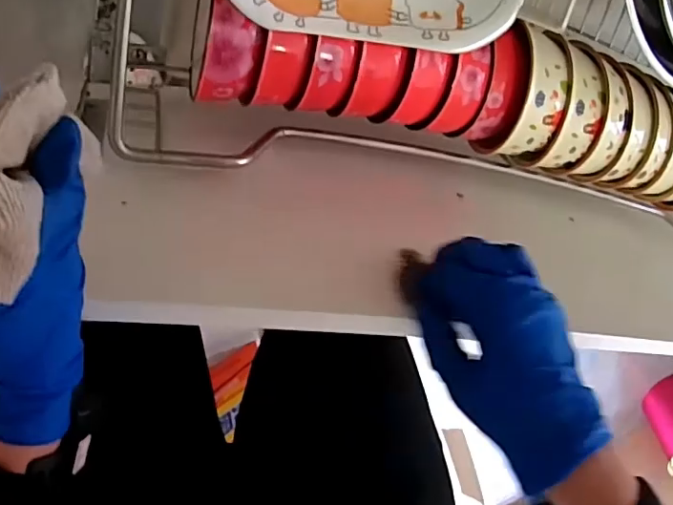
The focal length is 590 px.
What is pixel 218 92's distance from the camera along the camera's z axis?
38.0 centimetres

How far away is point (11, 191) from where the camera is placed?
0.17 m

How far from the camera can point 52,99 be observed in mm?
181

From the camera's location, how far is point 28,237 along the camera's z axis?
0.18 meters

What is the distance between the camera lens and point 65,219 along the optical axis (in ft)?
0.67

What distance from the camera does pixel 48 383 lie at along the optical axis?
23.0 centimetres

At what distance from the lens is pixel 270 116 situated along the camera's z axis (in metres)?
0.44

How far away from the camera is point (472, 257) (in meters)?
0.30

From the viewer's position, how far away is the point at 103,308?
0.29 m
